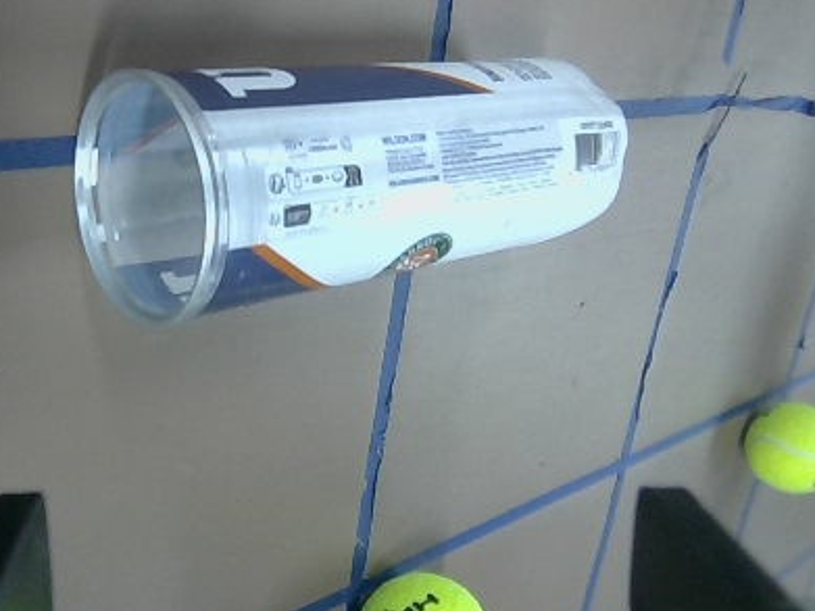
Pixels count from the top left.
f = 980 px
Q: Quick one: is the can @ (236, 186) under 50 millimetres wide? (Y/N)
A: N
Q: distance camera the can @ (236, 186)
[millimetres] Number only.
A: 265
